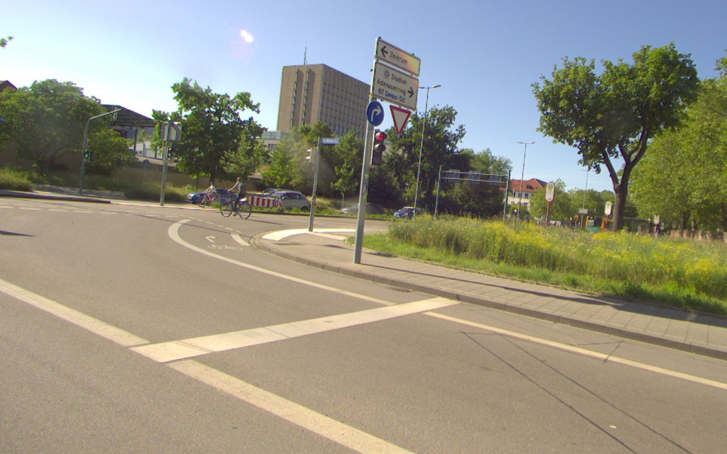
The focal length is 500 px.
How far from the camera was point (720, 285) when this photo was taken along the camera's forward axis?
10806 millimetres

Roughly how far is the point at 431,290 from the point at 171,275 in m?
4.72

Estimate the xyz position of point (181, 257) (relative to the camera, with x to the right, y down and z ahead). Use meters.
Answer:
(-3.84, 0.63, 11.13)

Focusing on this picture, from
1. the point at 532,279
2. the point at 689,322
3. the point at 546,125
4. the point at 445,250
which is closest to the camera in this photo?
the point at 689,322

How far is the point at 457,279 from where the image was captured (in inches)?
441

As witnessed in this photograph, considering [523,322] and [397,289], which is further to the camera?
[397,289]

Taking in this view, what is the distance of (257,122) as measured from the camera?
56.9 meters

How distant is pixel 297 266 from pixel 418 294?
340 centimetres

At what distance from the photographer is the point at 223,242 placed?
14824 mm

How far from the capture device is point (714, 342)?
742 centimetres

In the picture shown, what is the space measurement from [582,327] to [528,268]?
5106mm

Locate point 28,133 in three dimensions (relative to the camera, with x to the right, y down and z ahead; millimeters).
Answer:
(-24493, -6687, 39424)

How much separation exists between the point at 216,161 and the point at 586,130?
38.1 metres

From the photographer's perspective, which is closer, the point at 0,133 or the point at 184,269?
the point at 184,269

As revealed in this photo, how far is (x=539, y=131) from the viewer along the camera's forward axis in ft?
85.4

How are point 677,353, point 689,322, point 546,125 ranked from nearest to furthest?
point 677,353 → point 689,322 → point 546,125

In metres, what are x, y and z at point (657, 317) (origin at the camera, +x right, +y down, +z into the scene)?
(5.54, 1.66, 8.97)

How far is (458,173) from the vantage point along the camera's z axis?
7237 centimetres

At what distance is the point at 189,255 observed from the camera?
11.6m

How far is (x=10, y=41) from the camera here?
59.9m

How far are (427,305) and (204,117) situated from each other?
168 feet

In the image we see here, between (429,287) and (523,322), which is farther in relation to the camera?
(429,287)

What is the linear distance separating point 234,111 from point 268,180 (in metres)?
20.0
